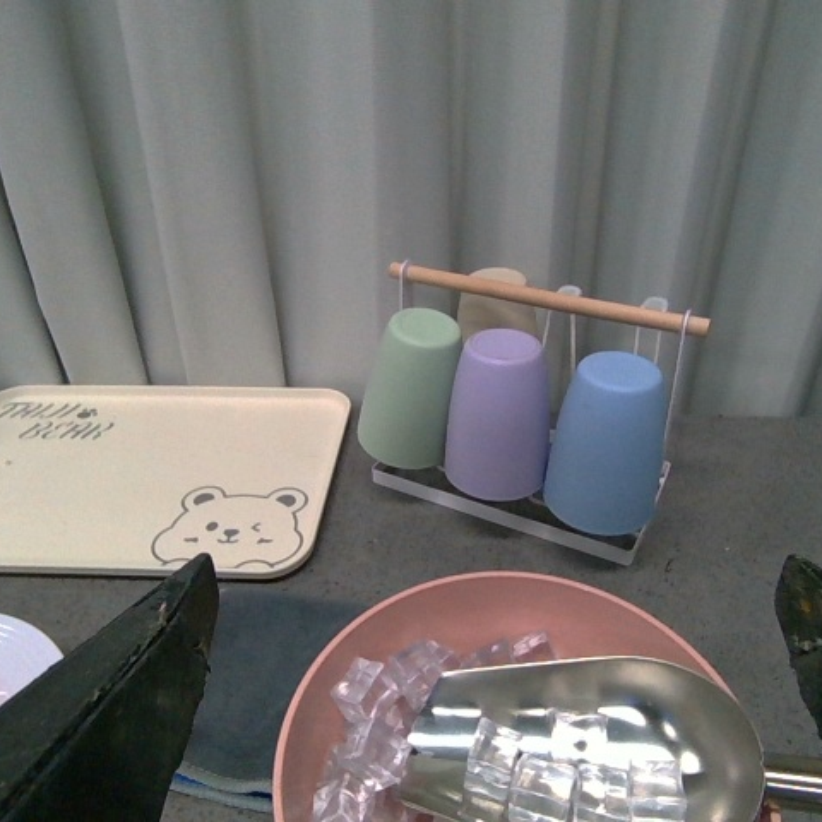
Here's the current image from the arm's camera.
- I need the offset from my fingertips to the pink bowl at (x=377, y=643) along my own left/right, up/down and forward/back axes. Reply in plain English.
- To get to the pink bowl at (x=377, y=643): 0.033 meters to the left, 0.197 meters down and 0.162 meters forward.
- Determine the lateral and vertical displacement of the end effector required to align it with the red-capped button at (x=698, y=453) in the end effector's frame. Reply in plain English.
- I can't tell, because I don't see any red-capped button.
